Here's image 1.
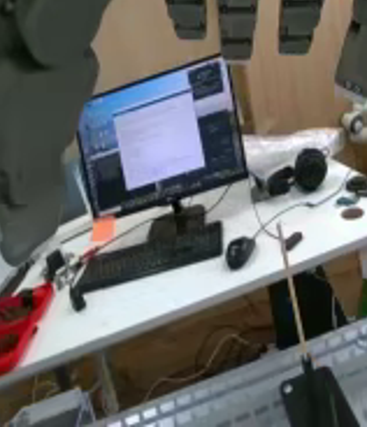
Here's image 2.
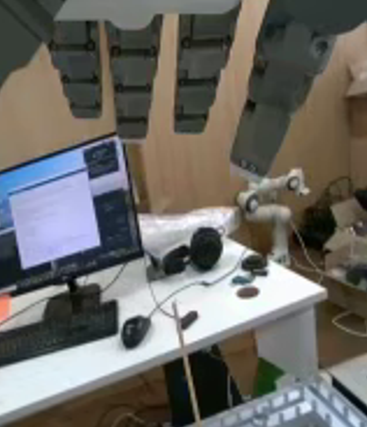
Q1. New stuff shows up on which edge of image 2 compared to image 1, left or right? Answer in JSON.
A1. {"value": "right"}

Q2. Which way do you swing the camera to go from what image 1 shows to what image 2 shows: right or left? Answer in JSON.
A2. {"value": "right"}

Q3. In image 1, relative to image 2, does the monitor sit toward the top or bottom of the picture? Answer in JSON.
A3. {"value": "top"}

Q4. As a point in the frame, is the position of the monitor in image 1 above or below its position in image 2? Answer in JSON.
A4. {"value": "above"}

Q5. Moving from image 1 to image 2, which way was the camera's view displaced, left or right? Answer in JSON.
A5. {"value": "right"}

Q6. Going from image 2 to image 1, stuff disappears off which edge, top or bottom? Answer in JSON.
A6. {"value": "top"}

